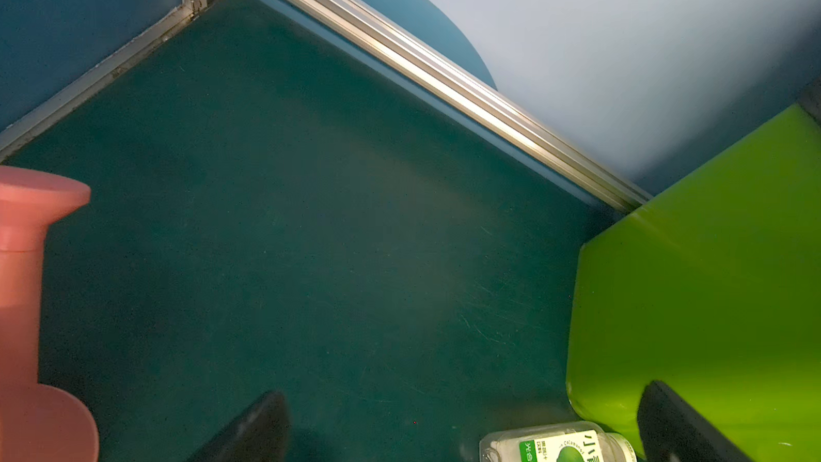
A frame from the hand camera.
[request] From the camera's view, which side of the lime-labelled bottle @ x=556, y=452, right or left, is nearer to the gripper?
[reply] Left.
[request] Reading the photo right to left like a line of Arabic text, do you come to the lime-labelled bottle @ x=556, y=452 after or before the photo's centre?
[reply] Before.
